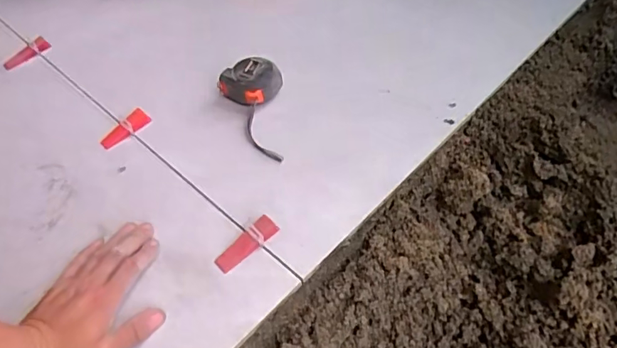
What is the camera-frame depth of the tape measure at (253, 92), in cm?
63.2
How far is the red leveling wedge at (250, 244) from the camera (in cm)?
52.8
